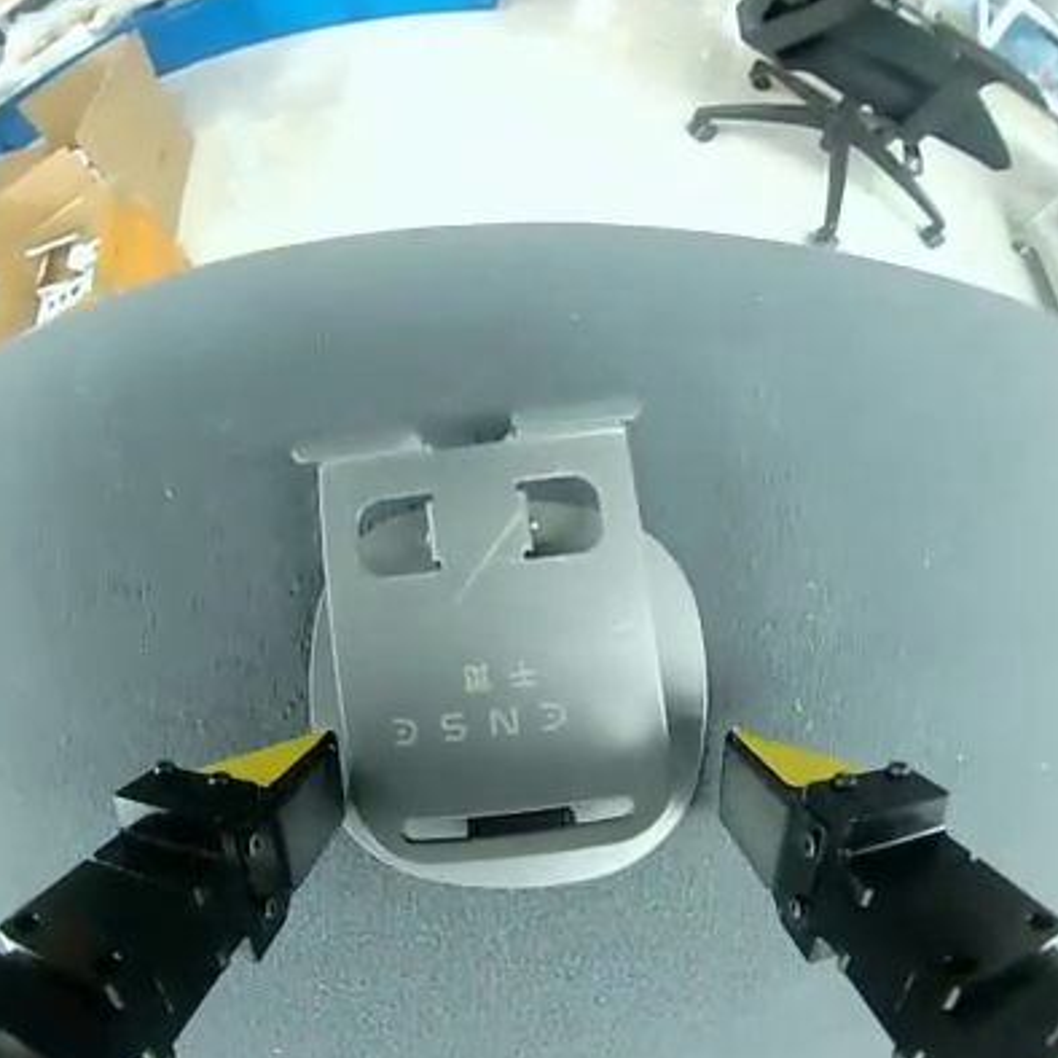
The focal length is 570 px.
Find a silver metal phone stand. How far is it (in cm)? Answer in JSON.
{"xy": [500, 661], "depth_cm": 10.0}
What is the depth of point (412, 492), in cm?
10.3
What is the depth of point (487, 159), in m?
1.003
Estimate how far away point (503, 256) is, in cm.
13.3
